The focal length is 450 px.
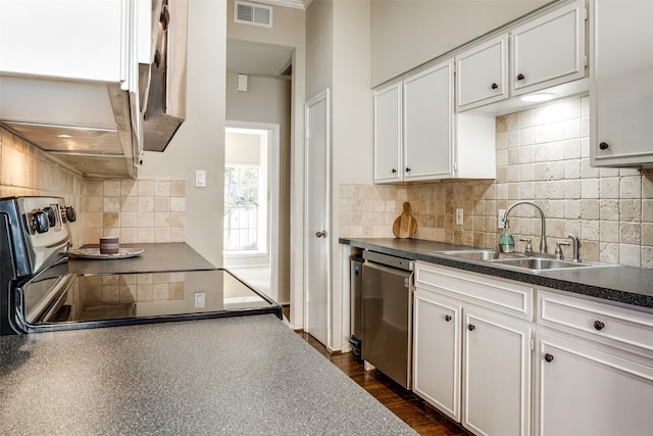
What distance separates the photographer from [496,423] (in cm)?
192

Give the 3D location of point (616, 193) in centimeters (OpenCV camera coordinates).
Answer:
(128, -11, 199)

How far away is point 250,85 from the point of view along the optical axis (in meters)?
4.86

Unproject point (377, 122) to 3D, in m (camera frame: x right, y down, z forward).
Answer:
(0.39, -0.74, 3.46)

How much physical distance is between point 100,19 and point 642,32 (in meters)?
1.77

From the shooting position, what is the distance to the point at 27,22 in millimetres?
493

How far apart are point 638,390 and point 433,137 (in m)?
1.80

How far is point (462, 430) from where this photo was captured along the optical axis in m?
2.20

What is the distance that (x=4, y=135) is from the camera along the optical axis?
40.3 inches

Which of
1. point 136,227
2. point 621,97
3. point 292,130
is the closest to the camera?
point 621,97

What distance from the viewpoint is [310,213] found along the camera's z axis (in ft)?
12.6

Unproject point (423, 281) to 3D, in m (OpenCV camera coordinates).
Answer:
(0.53, 0.34, 2.43)

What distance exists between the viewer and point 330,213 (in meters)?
3.44

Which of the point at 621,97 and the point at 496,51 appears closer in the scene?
the point at 621,97

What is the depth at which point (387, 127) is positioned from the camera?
3.32 meters

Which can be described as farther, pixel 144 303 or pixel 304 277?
pixel 304 277

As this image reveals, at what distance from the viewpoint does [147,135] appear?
1.63 meters

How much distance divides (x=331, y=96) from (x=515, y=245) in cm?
174

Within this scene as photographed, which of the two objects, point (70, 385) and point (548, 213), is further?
point (548, 213)

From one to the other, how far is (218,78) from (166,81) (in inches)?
63.2

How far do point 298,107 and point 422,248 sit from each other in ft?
6.25

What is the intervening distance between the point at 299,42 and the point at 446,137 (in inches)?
74.8

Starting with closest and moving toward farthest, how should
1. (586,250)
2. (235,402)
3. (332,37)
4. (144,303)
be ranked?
(235,402) < (144,303) < (586,250) < (332,37)
